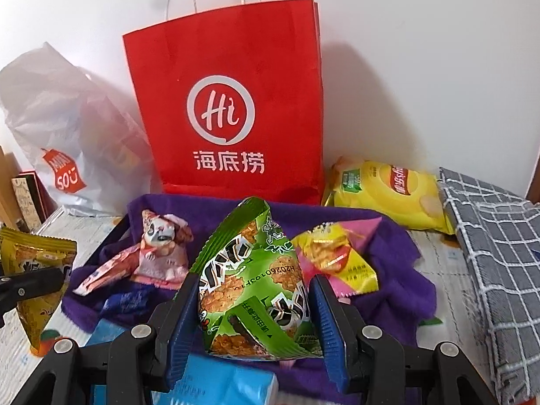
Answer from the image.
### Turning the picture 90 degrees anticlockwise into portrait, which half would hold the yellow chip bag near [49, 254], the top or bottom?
bottom

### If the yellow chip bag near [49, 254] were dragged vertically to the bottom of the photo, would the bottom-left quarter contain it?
yes

